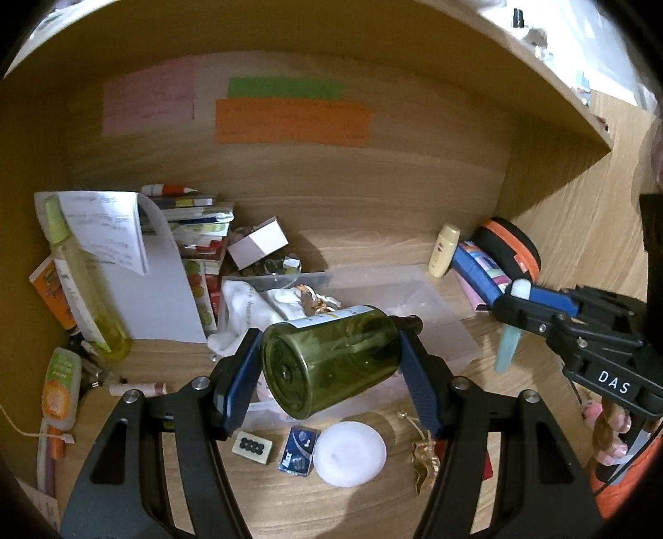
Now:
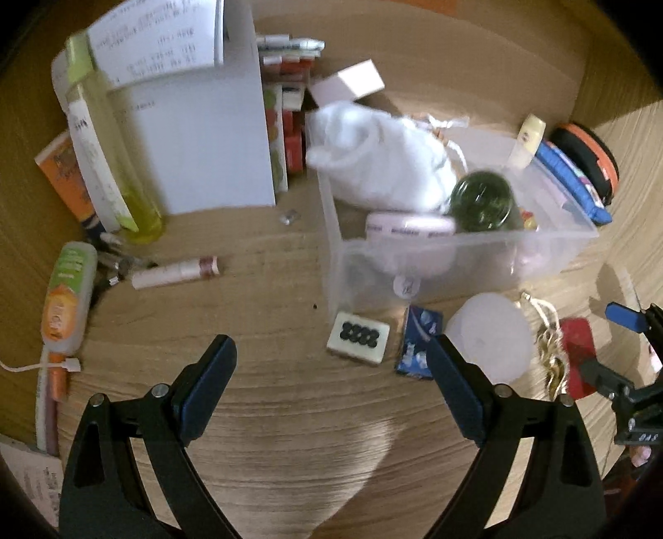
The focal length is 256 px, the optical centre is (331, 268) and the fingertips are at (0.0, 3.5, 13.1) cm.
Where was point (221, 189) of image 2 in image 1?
[166, 329]
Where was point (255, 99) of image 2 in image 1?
[180, 276]
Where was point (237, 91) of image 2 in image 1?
[166, 268]
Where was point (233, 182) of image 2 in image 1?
[174, 325]
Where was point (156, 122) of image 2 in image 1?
[115, 274]
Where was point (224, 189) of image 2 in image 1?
[169, 329]
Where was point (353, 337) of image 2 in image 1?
[247, 447]
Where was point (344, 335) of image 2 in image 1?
[242, 445]
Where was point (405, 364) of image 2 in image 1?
[284, 466]
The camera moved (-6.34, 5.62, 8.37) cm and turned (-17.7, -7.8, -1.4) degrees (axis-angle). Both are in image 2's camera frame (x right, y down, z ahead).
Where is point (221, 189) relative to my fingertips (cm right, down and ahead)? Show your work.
Match in image 1: (166, 329)
Lens distortion: too large to triangulate
Depth by eye: about 21.4 cm
Right of the camera: about -10.3 cm
Down from the camera: about -7.4 cm
Offset = (right, down, depth) - fingertips = (-10.3, -7.4, 21.4) - (0.0, 3.5, 13.1) = (-10.3, -10.9, 8.3) cm
Between the fingers? no
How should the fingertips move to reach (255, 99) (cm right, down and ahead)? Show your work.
Match in image 1: (180, 276)
Lens distortion: too large to triangulate
Depth by eye: about 15.0 cm
Right of the camera: about -5.6 cm
Down from the camera: about -12.3 cm
Offset = (right, down, depth) - fingertips = (-5.6, -12.3, 15.0) - (0.0, 3.5, 13.1) = (-5.6, -15.8, 1.9) cm
Between the fingers? no
